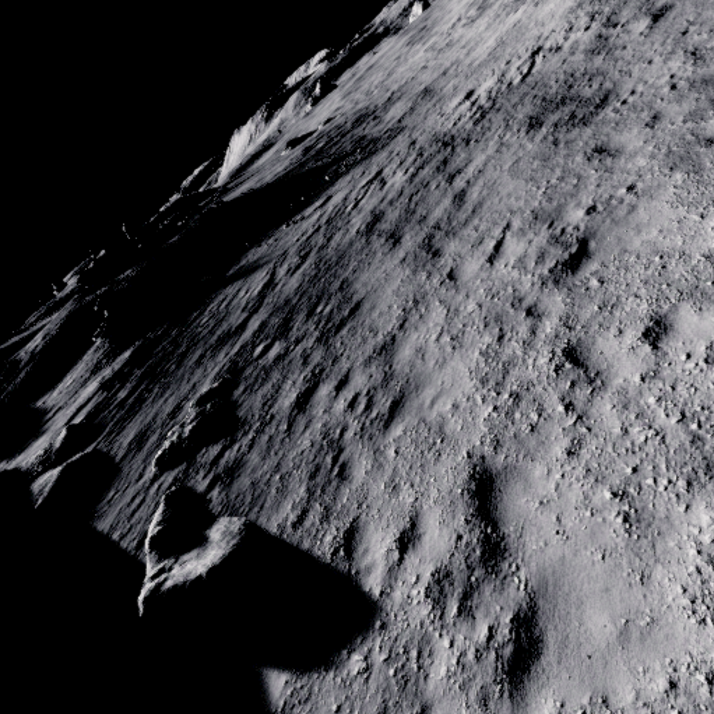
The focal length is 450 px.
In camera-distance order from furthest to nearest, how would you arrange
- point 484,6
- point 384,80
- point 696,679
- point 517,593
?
point 384,80 > point 484,6 > point 517,593 > point 696,679

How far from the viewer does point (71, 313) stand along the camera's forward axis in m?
29.9

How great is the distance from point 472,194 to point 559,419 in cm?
800

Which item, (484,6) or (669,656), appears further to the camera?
(484,6)

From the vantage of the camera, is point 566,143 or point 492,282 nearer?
point 492,282

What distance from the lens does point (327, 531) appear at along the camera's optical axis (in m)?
6.92

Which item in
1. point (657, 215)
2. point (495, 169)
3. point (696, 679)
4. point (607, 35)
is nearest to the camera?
point (696, 679)

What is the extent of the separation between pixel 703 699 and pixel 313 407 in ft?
24.2

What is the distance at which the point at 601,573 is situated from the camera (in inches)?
162

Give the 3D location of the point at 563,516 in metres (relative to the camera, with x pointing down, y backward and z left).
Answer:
(1.71, -4.71, -2.24)

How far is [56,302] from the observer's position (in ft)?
238

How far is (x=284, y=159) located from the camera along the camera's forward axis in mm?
50283

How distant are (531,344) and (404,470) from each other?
2.72 m

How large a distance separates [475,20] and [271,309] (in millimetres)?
36479

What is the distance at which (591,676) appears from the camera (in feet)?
12.1

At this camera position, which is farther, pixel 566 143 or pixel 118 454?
pixel 118 454

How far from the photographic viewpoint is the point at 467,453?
6138mm

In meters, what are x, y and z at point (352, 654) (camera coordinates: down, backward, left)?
(3.47, -5.33, 0.03)

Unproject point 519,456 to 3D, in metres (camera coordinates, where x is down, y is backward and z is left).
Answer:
(1.25, -5.56, -2.07)

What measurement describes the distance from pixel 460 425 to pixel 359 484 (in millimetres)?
1890

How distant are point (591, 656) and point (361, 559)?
309cm

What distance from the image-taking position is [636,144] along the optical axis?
8315mm

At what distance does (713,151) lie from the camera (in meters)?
6.77
